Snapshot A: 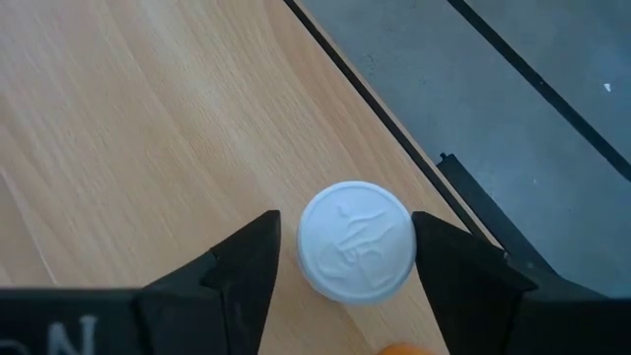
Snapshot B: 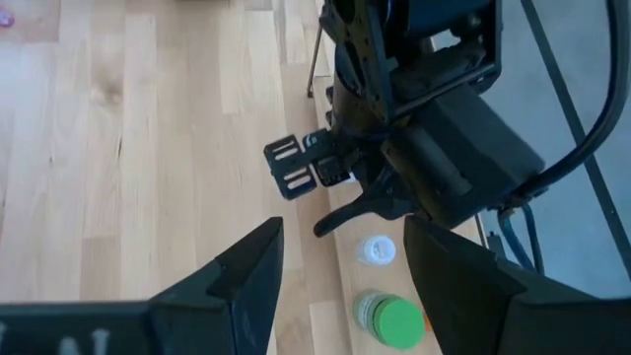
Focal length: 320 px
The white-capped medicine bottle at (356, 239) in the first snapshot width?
3.5 centimeters
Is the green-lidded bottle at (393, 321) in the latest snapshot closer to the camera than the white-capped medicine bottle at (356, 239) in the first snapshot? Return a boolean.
false
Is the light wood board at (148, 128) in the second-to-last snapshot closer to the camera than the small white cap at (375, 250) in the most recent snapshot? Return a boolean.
true
